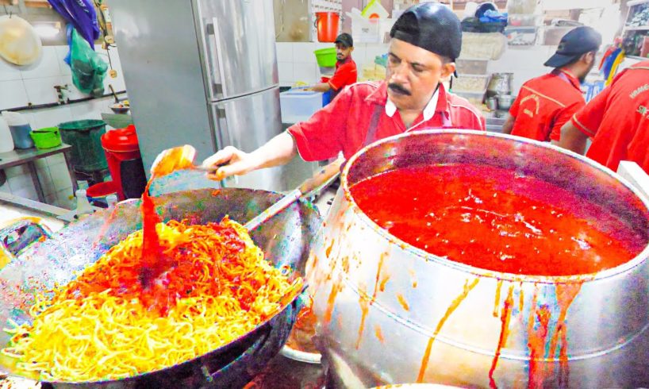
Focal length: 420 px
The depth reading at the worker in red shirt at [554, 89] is 183 cm.
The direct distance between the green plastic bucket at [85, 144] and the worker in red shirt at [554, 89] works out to 279 cm.
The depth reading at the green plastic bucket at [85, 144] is 281 cm.
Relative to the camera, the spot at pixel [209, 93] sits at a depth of 190 cm.
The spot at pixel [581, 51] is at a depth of 185 cm.
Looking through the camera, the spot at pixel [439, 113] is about 117 cm away.
